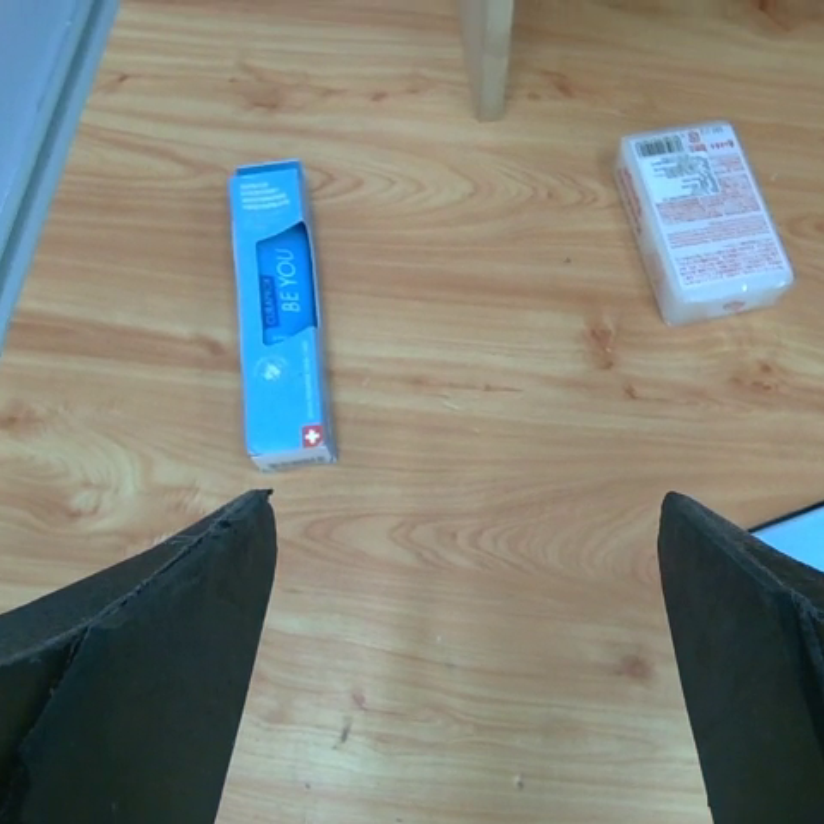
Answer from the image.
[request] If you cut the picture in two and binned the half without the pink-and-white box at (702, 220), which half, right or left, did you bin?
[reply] Left.
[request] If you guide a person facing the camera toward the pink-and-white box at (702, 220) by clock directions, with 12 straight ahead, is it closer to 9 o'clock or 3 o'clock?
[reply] 9 o'clock.
